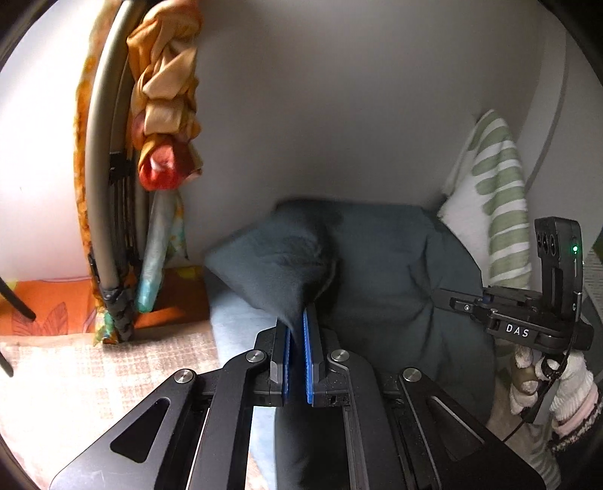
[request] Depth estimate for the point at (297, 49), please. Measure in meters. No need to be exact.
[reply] Approximately 0.15 meters.
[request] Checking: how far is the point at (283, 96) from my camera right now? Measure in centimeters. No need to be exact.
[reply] Approximately 18 centimeters.
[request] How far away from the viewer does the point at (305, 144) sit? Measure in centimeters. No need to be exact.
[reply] Approximately 23 centimeters.
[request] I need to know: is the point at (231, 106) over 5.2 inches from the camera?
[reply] Yes.
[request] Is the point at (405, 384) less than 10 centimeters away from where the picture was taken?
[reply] Yes.
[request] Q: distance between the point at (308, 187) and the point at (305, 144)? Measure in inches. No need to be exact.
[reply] Approximately 2 inches.
